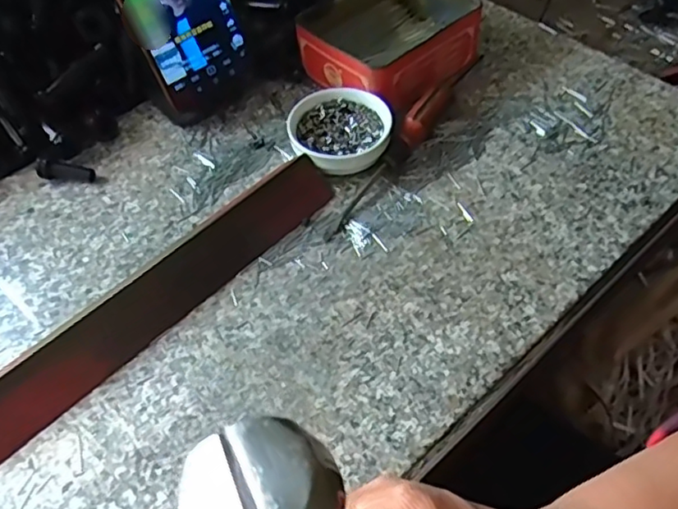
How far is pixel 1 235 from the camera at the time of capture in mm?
410

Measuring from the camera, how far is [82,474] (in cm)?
30.5

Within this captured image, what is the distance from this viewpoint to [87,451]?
12.30 inches

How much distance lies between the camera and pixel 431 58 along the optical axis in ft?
1.459

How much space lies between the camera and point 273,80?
0.495 meters

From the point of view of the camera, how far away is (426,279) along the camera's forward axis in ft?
1.204

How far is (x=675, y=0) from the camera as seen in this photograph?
577 mm

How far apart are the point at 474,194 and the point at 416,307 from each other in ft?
0.332

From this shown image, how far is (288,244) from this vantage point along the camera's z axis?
1.278 feet

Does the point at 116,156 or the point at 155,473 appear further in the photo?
the point at 116,156

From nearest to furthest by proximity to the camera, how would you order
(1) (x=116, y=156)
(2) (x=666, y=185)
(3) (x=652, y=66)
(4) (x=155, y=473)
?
(4) (x=155, y=473), (2) (x=666, y=185), (1) (x=116, y=156), (3) (x=652, y=66)

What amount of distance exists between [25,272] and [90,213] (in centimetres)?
5.8

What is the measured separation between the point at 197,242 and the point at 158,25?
0.167 m

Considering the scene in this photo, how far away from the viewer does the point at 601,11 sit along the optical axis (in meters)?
0.580

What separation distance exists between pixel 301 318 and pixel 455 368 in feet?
0.307

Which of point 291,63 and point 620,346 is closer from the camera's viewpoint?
point 291,63

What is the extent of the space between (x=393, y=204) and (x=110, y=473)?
234mm

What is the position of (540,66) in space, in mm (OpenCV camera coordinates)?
(165, -154, 489)

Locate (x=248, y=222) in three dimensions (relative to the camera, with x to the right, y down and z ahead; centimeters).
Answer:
(-5.9, -2.0, 38.7)

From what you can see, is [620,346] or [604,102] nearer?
[604,102]

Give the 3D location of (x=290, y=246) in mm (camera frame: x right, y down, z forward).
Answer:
(-32, -5, 388)

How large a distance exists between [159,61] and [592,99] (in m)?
0.326

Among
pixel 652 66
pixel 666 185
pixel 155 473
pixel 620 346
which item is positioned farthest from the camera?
pixel 620 346
